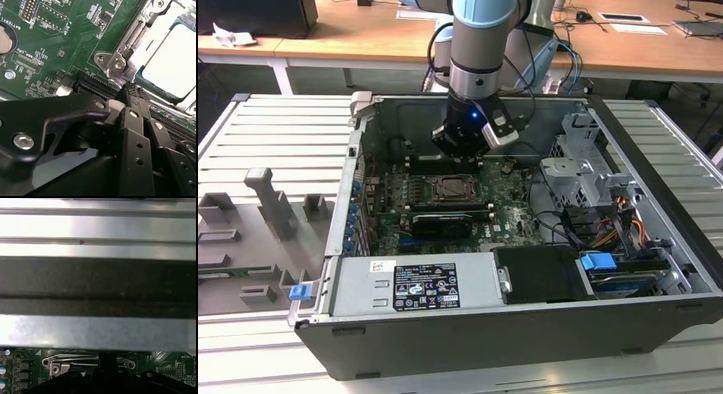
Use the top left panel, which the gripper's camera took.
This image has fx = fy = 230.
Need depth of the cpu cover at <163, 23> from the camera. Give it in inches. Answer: Around 5.5 in.
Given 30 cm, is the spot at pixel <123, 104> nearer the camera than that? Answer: Yes.
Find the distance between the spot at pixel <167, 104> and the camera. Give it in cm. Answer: Around 17.3 cm.
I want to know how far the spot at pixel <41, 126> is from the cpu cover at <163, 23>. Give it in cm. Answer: Around 10.1 cm.
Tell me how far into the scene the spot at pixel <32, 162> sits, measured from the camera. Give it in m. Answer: Around 0.068 m.
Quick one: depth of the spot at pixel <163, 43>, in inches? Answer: Around 5.7 in.
